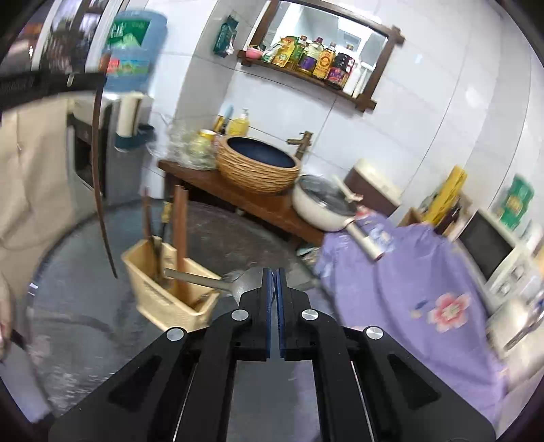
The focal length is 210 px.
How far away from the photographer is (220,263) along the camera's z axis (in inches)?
20.25

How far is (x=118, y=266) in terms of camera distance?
37.5cm

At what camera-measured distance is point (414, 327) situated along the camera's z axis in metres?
0.52

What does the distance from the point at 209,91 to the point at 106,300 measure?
3.334 feet

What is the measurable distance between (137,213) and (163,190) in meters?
0.49

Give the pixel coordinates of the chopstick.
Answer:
(96,169)

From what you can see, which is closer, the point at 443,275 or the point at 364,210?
the point at 443,275

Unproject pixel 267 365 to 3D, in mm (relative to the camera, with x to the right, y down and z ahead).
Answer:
(-8, 285, 338)

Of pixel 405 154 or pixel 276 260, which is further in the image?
pixel 405 154

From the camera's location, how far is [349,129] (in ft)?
3.22

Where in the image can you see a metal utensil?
(197, 277)

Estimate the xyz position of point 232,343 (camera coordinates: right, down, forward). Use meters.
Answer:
(-0.013, 0.042, 0.061)

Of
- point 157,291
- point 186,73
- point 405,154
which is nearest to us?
point 157,291

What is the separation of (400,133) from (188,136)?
1075mm

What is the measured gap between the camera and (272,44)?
0.84 meters

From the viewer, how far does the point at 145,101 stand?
2.346 ft

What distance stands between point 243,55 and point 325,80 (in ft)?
1.49

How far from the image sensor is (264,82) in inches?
38.15

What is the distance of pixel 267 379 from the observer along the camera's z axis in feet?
1.02

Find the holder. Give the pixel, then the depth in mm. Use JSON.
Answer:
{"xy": [159, 299], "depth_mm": 252}

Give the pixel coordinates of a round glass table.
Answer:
[85,322]
